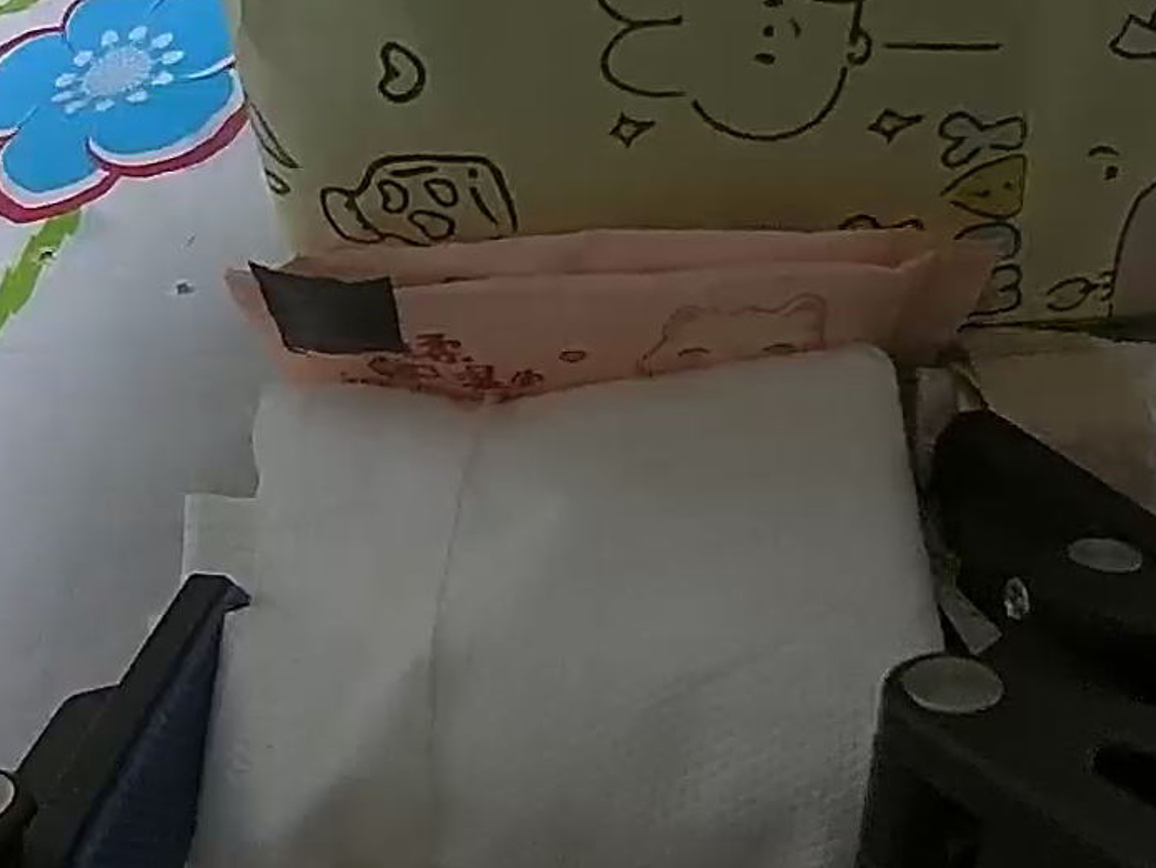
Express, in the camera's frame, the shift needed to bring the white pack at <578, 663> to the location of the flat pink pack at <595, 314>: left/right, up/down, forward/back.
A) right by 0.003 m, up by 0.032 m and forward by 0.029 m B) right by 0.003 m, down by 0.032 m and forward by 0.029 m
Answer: A)
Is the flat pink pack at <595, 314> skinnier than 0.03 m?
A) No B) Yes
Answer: B)
